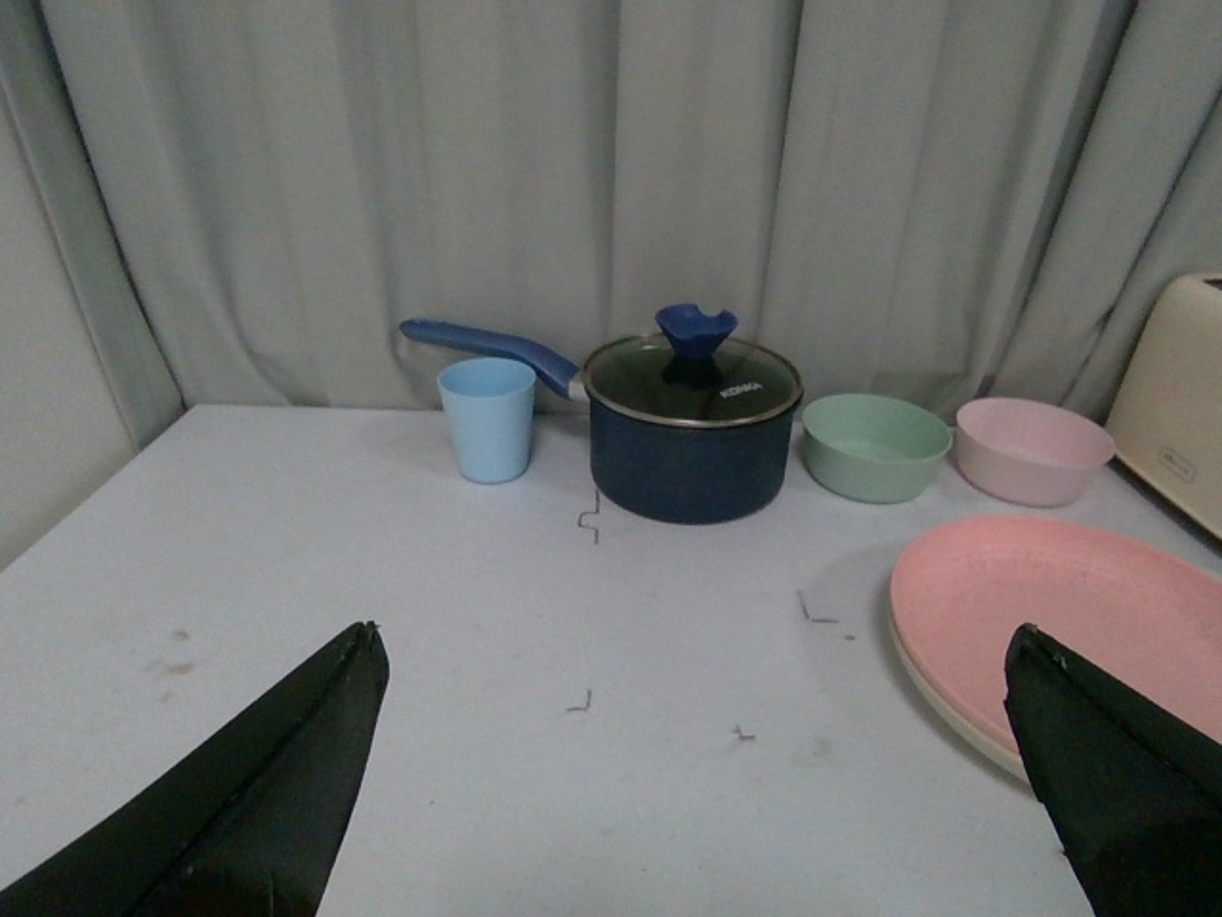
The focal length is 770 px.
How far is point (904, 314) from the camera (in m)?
0.650
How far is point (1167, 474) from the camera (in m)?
0.598
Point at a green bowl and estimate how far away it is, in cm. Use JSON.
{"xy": [871, 469], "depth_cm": 58.3}
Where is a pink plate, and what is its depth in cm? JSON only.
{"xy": [1117, 600], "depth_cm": 49.5}
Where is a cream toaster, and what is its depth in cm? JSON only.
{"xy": [1165, 421], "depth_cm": 60.1}
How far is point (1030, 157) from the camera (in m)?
0.566
